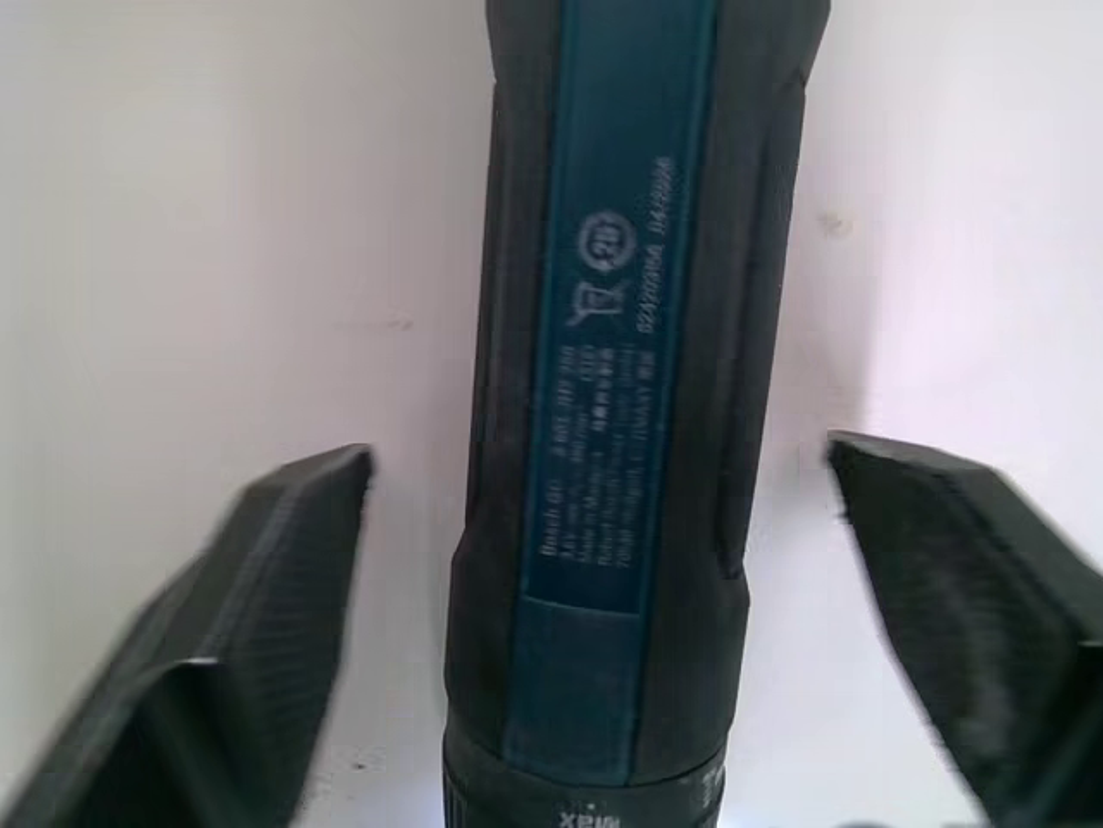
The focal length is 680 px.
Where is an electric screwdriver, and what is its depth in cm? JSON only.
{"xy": [645, 142], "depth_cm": 6.7}
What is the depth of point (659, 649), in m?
0.08
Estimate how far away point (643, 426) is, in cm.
7.2
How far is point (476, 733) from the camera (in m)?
0.09
